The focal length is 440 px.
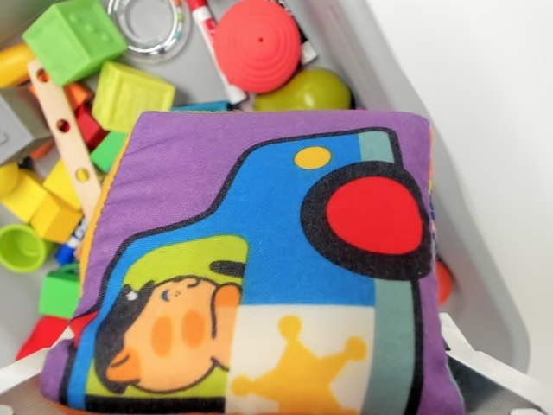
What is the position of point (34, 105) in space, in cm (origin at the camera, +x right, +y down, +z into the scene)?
(-24.2, -10.0, 43.1)

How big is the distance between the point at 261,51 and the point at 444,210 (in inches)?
8.53

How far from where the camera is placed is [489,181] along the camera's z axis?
40.3 cm

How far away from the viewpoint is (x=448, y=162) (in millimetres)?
380

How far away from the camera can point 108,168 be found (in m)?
0.436

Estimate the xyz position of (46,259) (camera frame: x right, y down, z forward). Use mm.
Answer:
(-273, 59, 511)

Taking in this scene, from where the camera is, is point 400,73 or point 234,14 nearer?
point 400,73

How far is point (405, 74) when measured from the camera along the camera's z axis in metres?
0.360

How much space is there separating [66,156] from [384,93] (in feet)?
1.021

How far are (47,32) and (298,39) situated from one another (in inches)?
8.87

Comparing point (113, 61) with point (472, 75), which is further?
point (113, 61)

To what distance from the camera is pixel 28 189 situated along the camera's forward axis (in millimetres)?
468

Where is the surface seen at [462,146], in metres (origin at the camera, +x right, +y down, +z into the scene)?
(0.160, -0.055, 0.390)

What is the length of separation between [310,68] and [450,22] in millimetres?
141

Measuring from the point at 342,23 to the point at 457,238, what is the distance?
21.7 cm

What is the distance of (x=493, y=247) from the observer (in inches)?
16.61

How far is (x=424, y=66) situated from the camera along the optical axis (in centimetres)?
36.9

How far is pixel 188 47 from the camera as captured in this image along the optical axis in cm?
45.5

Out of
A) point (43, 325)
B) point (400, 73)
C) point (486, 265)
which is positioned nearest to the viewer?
point (400, 73)

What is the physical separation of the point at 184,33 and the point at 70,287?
302 mm

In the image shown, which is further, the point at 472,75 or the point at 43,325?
the point at 43,325

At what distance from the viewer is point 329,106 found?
0.409 m

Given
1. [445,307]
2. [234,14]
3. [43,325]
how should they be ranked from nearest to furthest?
[234,14], [43,325], [445,307]
